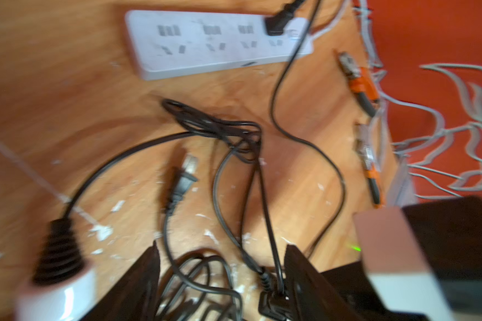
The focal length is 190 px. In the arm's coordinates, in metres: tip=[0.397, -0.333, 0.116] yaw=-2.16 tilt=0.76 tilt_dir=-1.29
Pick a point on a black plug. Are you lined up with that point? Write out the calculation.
Black plug: at (183, 180)
Spot straight below the gripper: (172, 217)
Gap right in the picture ≈ 0.006 m
Gap up in the picture ≈ 0.031 m
Picture right, in the arm's axes = (cos(yaw), sin(yaw)) = (cos(-2.16), sin(-2.16)) = (-0.556, -0.831)
Picture up, in the arm's axes = (-sin(yaw), cos(yaw)) = (0.831, -0.556)
Move = gap right × picture right + gap up × picture up = 0.006 × (-0.556, -0.831) + 0.031 × (0.831, -0.556) = (0.022, -0.022) m
Goal = tip + move = (0.397, -0.333) + (0.022, -0.022) = (0.419, -0.355) m
Length of the move = √(0.022² + (-0.022)²) = 0.031 m
Lined up (within 0.02 m)? 0.031 ≥ 0.02, so no
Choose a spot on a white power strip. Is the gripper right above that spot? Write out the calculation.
White power strip: at (183, 43)
Spot straight below the gripper: (172, 217)
Gap right in the picture ≈ 0.001 m
Gap up in the picture ≈ 0.141 m
Picture right, in the arm's axes = (cos(yaw), sin(yaw)) = (cos(-2.16), sin(-2.16)) = (-0.556, -0.831)
Picture up, in the arm's axes = (-sin(yaw), cos(yaw)) = (0.831, -0.556)
Move = gap right × picture right + gap up × picture up = 0.001 × (-0.556, -0.831) + 0.141 × (0.831, -0.556) = (0.117, -0.079) m
Goal = tip + move = (0.397, -0.333) + (0.117, -0.079) = (0.514, -0.412) m
Length of the move = √(0.117² + (-0.079)²) = 0.141 m
Lined up (within 0.02 m)? 0.141 ≥ 0.02, so no
